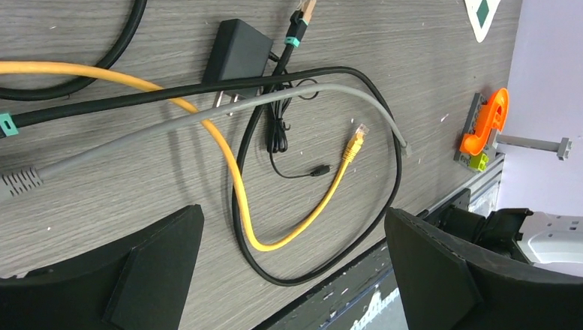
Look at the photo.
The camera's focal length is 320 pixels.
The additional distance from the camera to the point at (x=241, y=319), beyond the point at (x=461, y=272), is 25 cm.
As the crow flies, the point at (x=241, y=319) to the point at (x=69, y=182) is 21 cm.
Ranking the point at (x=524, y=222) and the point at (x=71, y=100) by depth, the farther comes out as the point at (x=524, y=222).
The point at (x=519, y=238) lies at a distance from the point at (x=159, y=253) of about 54 cm.
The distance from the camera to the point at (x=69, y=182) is 20 cm.
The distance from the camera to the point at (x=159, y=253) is 10 cm.
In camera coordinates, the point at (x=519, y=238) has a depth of 47 cm.
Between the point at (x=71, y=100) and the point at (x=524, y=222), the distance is 58 cm.
